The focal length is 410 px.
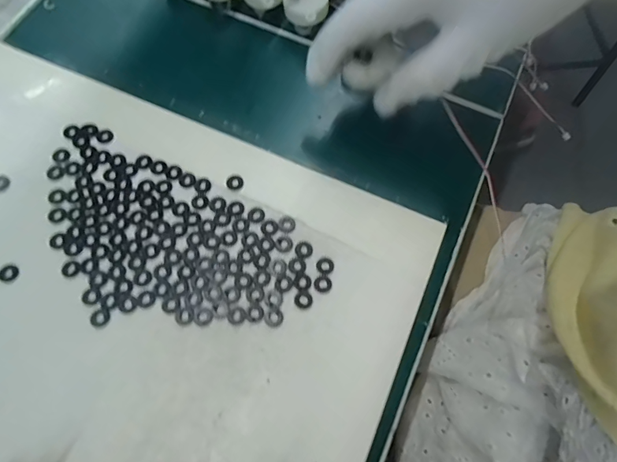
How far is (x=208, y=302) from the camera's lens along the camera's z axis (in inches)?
9.11

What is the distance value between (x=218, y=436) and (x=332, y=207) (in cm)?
14.2

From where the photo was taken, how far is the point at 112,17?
30.6 cm

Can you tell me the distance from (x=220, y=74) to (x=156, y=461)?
0.244m

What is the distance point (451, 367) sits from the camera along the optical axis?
336 mm

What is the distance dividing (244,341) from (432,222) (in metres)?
0.134

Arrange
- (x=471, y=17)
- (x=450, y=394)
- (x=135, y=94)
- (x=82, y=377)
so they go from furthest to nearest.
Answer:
(x=450, y=394)
(x=135, y=94)
(x=82, y=377)
(x=471, y=17)

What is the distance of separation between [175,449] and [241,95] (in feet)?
0.723

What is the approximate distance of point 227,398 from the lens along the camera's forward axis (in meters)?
0.213

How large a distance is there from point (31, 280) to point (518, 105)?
107.1cm

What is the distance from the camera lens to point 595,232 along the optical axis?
362 mm

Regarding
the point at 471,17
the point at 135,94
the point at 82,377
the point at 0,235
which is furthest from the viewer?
the point at 135,94

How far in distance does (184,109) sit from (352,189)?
12.8cm

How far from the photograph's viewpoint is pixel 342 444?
8.25 inches

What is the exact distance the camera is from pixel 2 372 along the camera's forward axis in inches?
8.48

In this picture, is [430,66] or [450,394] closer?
[430,66]

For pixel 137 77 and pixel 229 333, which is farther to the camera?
pixel 137 77

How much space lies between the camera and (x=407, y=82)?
227mm

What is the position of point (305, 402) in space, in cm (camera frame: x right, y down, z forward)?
(-0.1, 9.1, 21.7)

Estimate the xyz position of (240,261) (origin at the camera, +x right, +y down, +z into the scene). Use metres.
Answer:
(-0.040, 0.018, 0.241)

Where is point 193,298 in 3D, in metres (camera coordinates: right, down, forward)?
(-0.066, 0.038, 0.232)

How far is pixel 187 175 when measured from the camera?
10.19 inches

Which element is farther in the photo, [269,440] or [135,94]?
[135,94]
